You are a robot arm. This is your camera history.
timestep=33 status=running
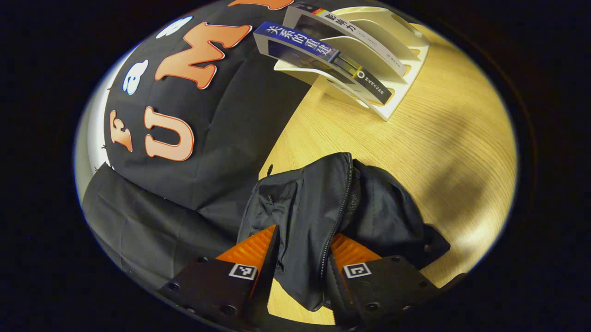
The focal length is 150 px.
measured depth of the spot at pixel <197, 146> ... 61.7 cm.
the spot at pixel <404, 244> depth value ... 9.2 cm.
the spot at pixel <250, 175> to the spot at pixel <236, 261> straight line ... 76.5 cm.
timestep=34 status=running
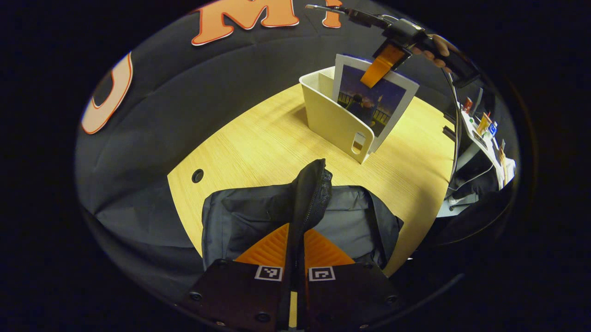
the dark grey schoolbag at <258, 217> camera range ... 28.4 cm.
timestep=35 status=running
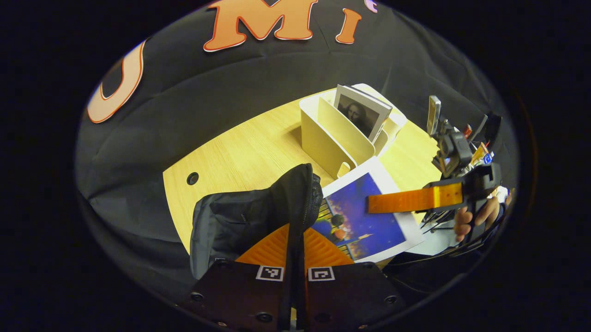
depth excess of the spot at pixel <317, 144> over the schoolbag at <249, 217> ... 8.5 cm.
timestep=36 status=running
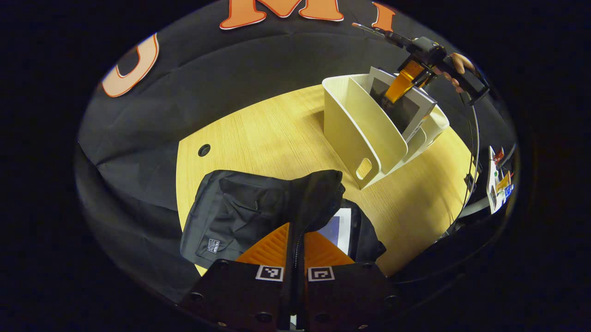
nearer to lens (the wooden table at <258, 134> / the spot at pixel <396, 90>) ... The spot at pixel <396, 90>.
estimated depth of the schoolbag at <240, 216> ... 28.8 cm.
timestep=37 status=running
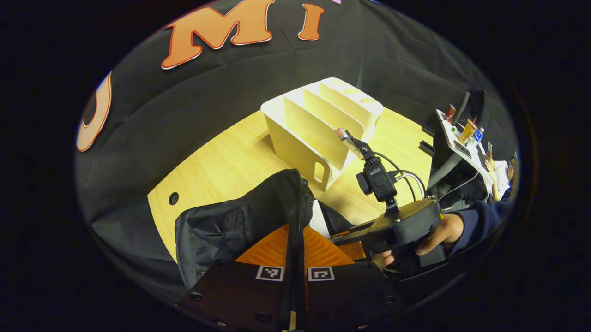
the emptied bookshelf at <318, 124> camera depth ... 35.4 cm.
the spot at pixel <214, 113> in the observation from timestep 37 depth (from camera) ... 46.2 cm.
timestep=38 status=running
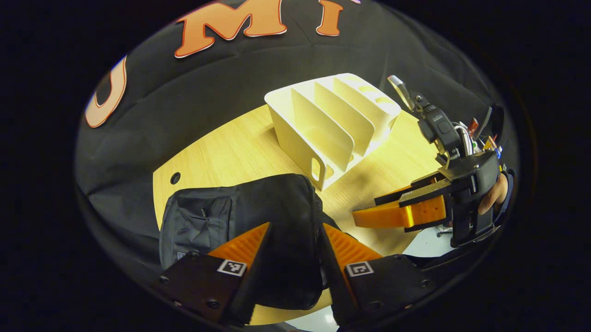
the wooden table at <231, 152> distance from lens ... 46.8 cm.
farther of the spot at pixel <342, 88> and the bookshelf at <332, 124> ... The spot at pixel <342, 88>.
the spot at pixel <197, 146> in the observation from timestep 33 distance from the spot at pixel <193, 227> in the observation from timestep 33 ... 61.2 cm.
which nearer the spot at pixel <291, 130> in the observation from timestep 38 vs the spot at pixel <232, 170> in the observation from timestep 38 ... The spot at pixel <291, 130> in the observation from timestep 38.
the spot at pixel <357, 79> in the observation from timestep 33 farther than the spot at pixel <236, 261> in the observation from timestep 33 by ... 9.8 cm.
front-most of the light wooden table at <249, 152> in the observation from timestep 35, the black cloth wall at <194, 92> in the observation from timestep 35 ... The black cloth wall.
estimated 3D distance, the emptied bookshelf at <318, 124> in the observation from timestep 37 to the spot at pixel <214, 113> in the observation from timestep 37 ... 39.2 cm.
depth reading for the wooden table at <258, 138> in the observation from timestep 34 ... 47.4 cm.
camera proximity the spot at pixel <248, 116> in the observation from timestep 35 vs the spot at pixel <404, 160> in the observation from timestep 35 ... The spot at pixel <404, 160> in the observation from timestep 35.
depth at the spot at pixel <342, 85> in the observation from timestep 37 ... 43.4 cm.
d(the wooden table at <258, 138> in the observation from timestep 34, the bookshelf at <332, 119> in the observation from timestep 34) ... 25.4 cm.
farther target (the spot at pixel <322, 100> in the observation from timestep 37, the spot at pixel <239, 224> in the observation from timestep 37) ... The spot at pixel <322, 100> in the observation from timestep 37.
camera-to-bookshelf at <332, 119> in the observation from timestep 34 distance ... 33.8 cm.
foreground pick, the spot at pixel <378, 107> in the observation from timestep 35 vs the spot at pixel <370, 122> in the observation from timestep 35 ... The spot at pixel <378, 107> in the observation from timestep 35.
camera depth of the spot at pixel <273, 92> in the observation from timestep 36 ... 49.9 cm.
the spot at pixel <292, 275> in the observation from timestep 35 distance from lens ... 6.6 cm.
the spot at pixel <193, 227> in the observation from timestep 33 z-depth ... 74.8 cm.
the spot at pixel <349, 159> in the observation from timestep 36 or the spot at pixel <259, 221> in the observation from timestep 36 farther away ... The spot at pixel <349, 159> in the observation from timestep 36.
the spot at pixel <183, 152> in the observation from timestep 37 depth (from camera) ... 45.9 cm.
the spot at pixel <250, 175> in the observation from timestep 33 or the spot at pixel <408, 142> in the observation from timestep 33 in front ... The spot at pixel <408, 142> in the observation from timestep 33.
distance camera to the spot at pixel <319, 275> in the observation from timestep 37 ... 5.9 cm.
